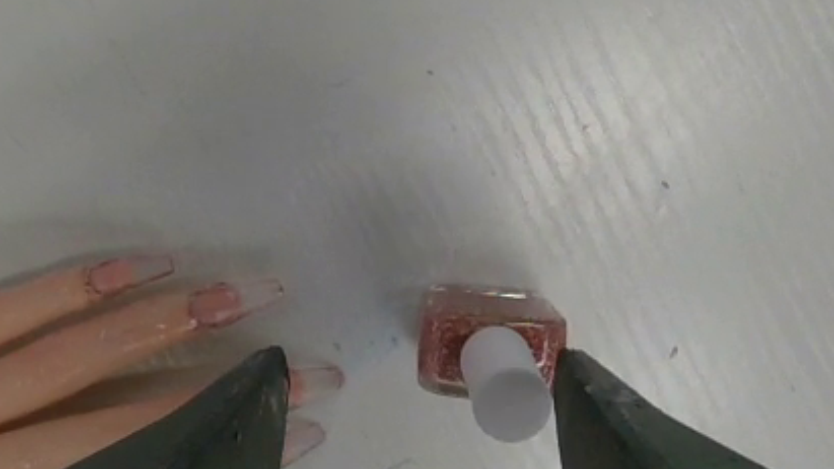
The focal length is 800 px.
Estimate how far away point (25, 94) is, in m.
0.206
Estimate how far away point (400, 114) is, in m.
0.208
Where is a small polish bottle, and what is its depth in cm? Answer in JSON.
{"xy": [494, 342], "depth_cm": 17.3}
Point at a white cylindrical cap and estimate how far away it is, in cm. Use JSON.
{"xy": [502, 380], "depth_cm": 15.5}
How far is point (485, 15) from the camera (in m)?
0.204
